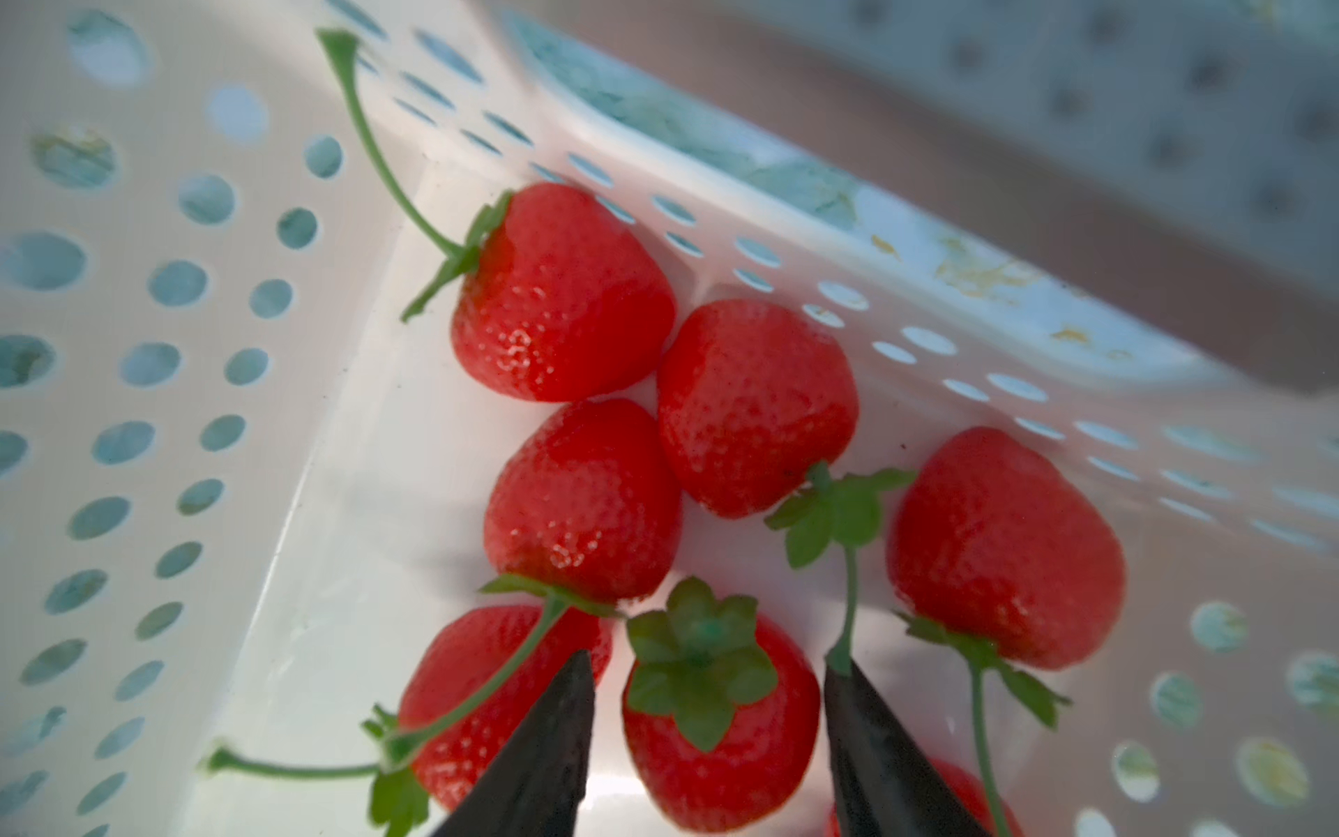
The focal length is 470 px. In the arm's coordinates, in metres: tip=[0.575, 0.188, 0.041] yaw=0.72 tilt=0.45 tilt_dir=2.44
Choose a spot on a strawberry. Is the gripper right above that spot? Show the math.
Strawberry: pixel (725, 753)
Spot straight below the gripper: (698, 675)
Error right in the image ~ 0.005 m
Error up in the image ~ -0.005 m
Image right, in the arm's axes = (cos(yaw), sin(yaw)) = (cos(0.72), sin(0.72)) = (0.752, 0.659)
Image up, in the arm's axes = (-sin(yaw), cos(yaw)) = (-0.659, 0.752)
Move = error right * image right + error up * image up = 0.005 * (0.752, 0.659) + (-0.005) * (-0.659, 0.752) = (0.007, 0.000) m
Goal = tip + move = (0.575, 0.188) + (0.007, 0.000) = (0.582, 0.188) m
Distance to move = sqrt(0.007**2 + 0.000**2) = 0.007 m
Lined up (within 0.02 m)? 0.007 < 0.02, so yes
